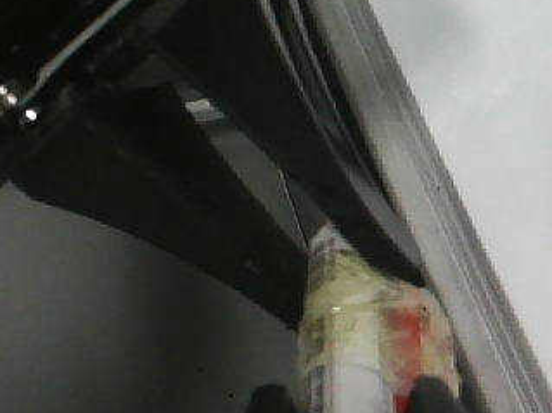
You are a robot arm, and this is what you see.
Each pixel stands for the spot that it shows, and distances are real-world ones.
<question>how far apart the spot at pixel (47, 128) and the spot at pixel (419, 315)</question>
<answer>My estimate is 7.3 cm.</answer>
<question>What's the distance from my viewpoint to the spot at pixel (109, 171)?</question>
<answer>Looks like 15.8 cm.</answer>
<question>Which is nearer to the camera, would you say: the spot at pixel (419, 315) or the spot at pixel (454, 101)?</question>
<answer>Looks like the spot at pixel (419, 315).</answer>
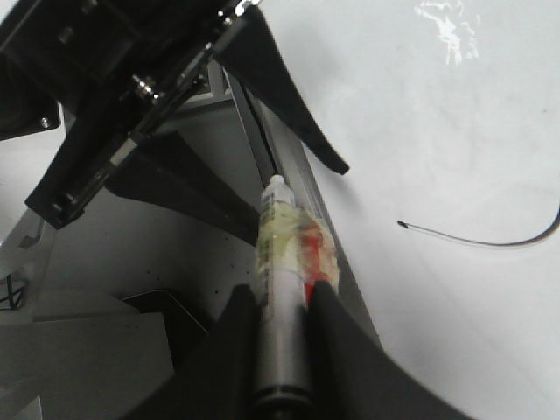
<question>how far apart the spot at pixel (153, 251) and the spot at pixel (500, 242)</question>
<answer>My estimate is 112.9 cm.</answer>
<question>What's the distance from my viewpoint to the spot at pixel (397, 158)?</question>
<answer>Looks like 23.2 cm.</answer>
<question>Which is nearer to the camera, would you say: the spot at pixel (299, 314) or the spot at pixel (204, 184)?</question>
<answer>Looks like the spot at pixel (299, 314).</answer>
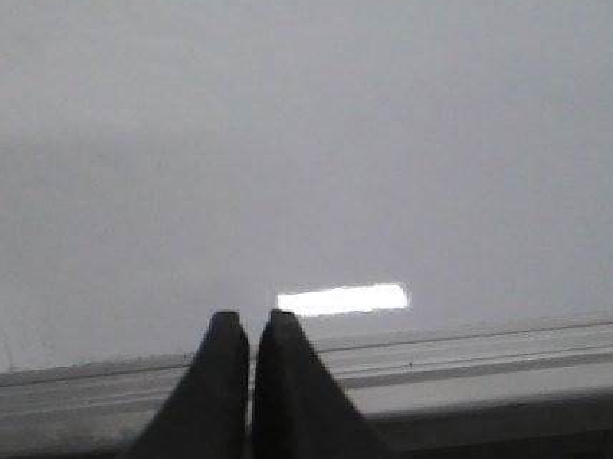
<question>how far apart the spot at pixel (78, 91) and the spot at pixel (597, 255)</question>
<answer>My estimate is 13.6 cm.</answer>
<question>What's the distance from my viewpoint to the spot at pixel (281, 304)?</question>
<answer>Looks like 17.8 cm.</answer>
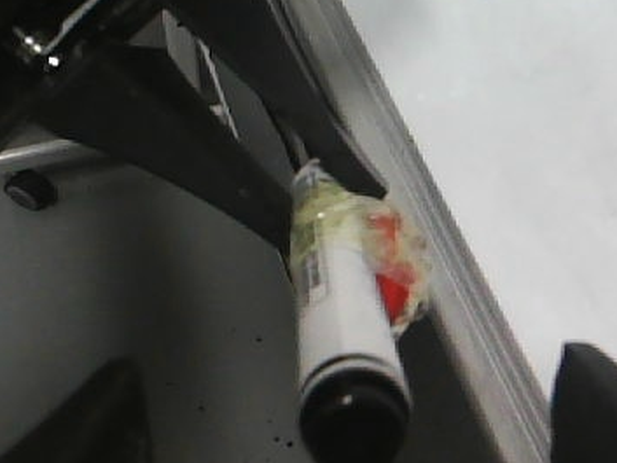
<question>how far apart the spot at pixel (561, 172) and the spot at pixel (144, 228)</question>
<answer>My estimate is 112.6 cm.</answer>
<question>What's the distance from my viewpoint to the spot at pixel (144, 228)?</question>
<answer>Looks like 131.2 cm.</answer>
